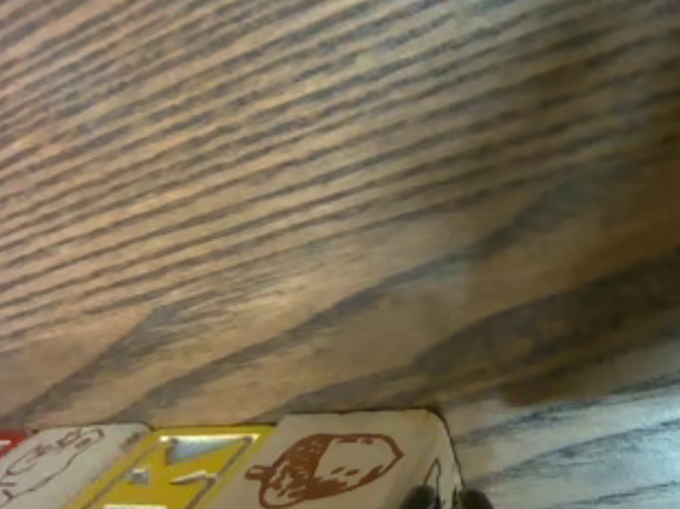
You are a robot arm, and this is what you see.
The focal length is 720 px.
<question>Point [468, 151] is how far from the camera (cm)? A rough figure will do.</question>
<answer>10 centimeters</answer>
<question>Is point [116, 100] more remote from the camera than point [577, 94]? Answer yes or no.</question>
<answer>yes</answer>
<question>Camera-to-point [87, 32] range (cm)? A rough figure will do.</question>
<answer>12 centimeters</answer>
<question>What's the camera's distance to point [503, 375] (cm)? A rough figure will do.</question>
<answer>11 centimeters</answer>
